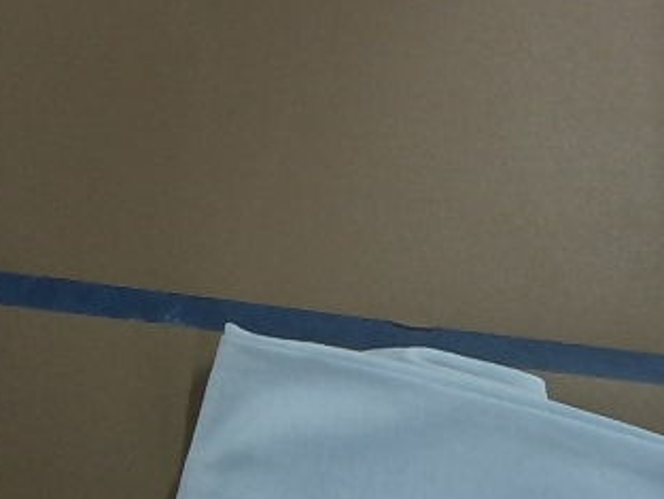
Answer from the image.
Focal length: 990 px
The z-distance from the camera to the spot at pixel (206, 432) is 27.7 centimeters.
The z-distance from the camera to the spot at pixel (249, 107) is 32.4 centimeters.
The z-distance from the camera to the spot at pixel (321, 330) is 29.5 centimeters.
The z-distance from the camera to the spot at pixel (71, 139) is 31.2 centimeters.
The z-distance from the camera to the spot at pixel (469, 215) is 31.8 centimeters.
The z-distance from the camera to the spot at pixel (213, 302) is 29.5 centimeters.
